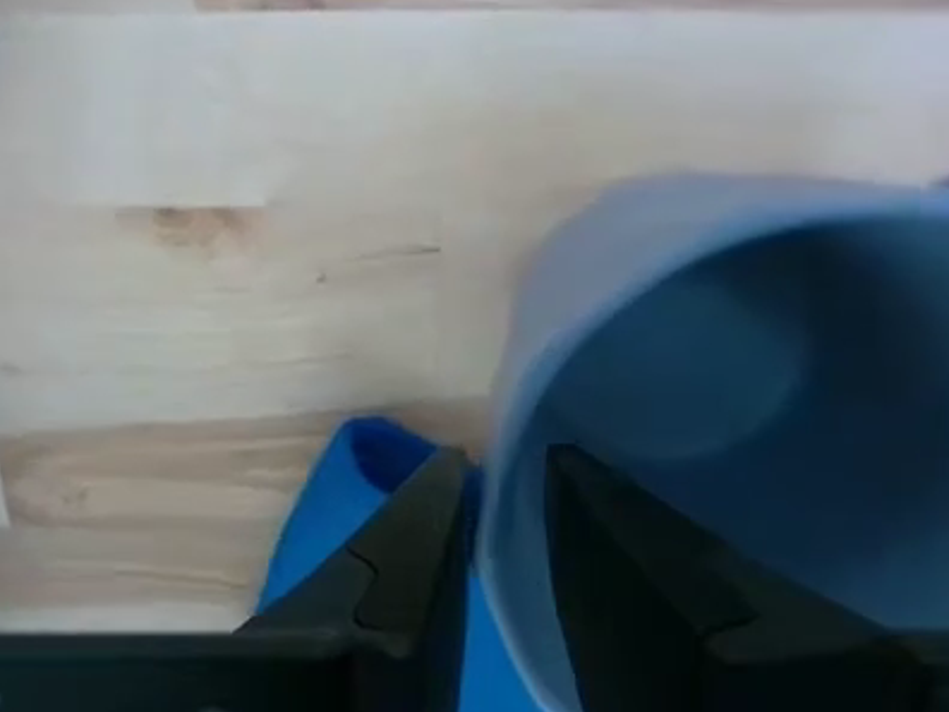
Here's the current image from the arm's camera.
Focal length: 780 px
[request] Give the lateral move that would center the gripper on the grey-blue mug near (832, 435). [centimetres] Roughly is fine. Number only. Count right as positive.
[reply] 7
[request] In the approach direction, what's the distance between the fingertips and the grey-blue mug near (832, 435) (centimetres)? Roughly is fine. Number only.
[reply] 5
